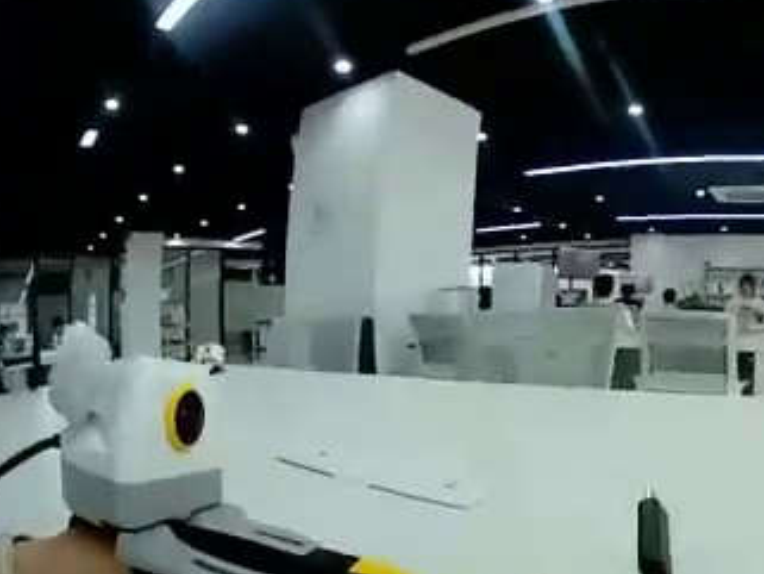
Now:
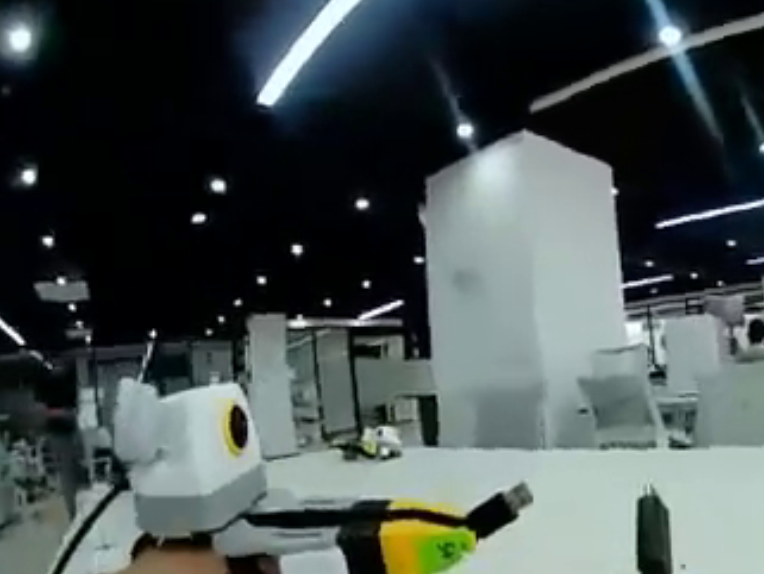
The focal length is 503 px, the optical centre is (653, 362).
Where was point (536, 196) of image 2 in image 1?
[403, 135]
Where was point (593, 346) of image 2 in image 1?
[434, 284]
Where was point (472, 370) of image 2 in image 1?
[317, 298]
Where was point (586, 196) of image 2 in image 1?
[452, 139]
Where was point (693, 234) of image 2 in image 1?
[561, 186]
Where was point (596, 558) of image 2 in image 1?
[293, 459]
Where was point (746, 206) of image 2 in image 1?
[613, 164]
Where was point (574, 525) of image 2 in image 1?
[305, 437]
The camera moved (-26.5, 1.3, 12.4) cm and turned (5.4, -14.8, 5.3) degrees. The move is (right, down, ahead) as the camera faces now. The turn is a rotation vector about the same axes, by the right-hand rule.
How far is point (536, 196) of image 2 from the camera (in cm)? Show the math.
In image 1: (403, 135)
Lens distortion: too large to triangulate
Depth by eye ≈ 310.3 cm
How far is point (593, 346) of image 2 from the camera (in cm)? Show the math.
In image 1: (434, 284)
Lens distortion: too large to triangulate
Depth by eye ≈ 346.1 cm
